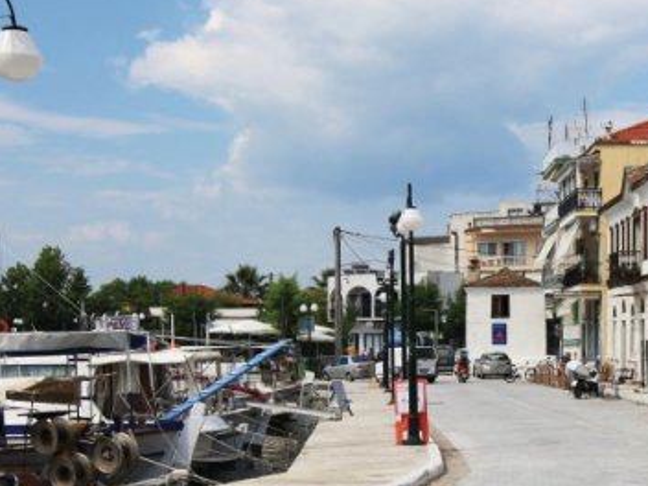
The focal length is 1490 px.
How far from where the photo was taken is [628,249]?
220ft

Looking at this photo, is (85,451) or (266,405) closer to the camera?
(85,451)

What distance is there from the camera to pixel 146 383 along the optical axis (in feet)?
116

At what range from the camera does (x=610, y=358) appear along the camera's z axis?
71283 mm

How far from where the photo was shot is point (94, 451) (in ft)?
87.6

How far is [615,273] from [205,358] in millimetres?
33828

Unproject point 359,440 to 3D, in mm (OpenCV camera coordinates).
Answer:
(758, 4105, 31073)

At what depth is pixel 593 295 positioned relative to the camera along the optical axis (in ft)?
251

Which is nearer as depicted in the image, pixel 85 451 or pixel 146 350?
pixel 85 451

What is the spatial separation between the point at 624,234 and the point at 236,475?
122 feet

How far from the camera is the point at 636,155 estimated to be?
76777 millimetres

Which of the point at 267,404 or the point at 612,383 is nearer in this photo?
the point at 267,404

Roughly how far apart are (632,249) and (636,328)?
3.64 m

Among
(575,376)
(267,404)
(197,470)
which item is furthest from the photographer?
(575,376)

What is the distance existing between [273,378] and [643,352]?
19.3 m

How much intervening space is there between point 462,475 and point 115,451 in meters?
7.00

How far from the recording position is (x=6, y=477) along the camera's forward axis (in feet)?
35.9

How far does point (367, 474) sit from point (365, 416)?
21.3 meters

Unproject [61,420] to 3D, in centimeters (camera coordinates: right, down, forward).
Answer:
(-452, 309, 2670)

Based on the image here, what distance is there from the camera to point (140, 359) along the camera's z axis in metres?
32.9

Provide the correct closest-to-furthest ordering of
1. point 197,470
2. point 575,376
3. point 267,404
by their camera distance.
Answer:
point 197,470 < point 267,404 < point 575,376

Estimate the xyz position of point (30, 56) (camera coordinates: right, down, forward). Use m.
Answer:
(-2.47, -1.59, 13.01)

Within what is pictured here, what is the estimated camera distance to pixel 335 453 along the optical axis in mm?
27479
